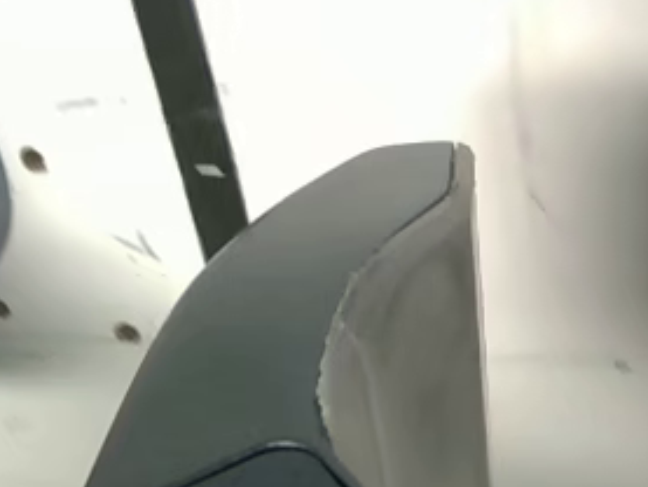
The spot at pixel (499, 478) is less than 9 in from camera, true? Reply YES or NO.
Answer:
NO
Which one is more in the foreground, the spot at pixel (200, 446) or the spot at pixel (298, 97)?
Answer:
the spot at pixel (200, 446)
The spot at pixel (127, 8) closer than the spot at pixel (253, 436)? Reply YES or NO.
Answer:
NO
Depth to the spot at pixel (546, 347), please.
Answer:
11.5 in
